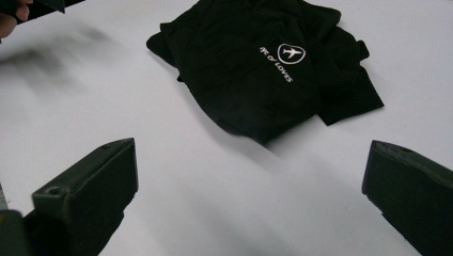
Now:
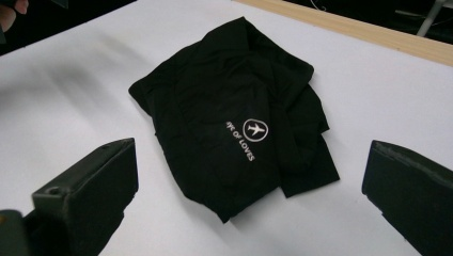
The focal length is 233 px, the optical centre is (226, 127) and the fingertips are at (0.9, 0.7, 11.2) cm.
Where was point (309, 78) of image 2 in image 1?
[337, 19]
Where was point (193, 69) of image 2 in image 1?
[219, 7]
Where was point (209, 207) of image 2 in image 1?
[247, 128]
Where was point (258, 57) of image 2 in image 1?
out of view
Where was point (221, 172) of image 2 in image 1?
[258, 93]
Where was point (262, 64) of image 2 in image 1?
[289, 1]
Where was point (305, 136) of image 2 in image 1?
[346, 57]
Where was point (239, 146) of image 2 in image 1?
[276, 68]
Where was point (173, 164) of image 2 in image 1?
[202, 96]
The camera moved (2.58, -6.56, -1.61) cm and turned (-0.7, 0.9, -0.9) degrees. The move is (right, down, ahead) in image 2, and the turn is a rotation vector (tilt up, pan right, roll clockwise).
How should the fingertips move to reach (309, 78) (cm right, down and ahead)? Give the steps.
Match in image 1: (337, 19)
Lens distortion: small
Without the rotation = (337, 19) rotated by (0.7, -0.9, 0.9) degrees = (335, 18)
Parallax in y = 18 - 78 = -60 px
Pixels from centre = 18 - 127 = -109 px
Depth = (focal length × move down - pixels from centre × move ahead) / parallax = (233 × (-6.56) - (-109) × (-1.61)) / (-60) = (-1528.48 - 175.49) / (-60) = -1703.97 / (-60) = 28.4 cm
Right of the camera = (x - centre x) × depth / focal length = (309 - 226) × 28.4 / 233 = 10.1 cm
Down from the camera = (y - centre y) × depth / focal length = (78 - 127) × 28.4 / 233 = -6.0 cm
From the fingertips = (right, down, depth) - fingertips = (10.1, -6.0, 28.4) - (0.9, 0.7, 11.2) = (9.2, -6.7, 17.2) cm
Would closing now pinch that exact spot? no
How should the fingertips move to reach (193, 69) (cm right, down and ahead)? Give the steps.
Match in image 1: (219, 7)
Lens distortion: small
Without the rotation = (219, 7) rotated by (0.7, -0.9, 0.9) degrees = (217, 3)
Parallax in y = 3 - 69 = -66 px
Pixels from centre = 3 - 127 = -124 px
Depth = (focal length × move down - pixels from centre × move ahead) / parallax = (233 × (-6.56) - (-124) × (-1.61)) / (-66) = (-1528.48 - 199.64) / (-66) = -1728.12 / (-66) = 26.2 cm
Right of the camera = (x - centre x) × depth / focal length = (193 - 226) × 26.2 / 233 = -3.7 cm
Down from the camera = (y - centre y) × depth / focal length = (69 - 127) × 26.2 / 233 = -6.5 cm
From the fingertips = (right, down, depth) - fingertips = (-3.7, -6.5, 26.2) - (0.9, 0.7, 11.2) = (-4.6, -7.2, 15.0) cm
Would closing now pinch that exact spot? no
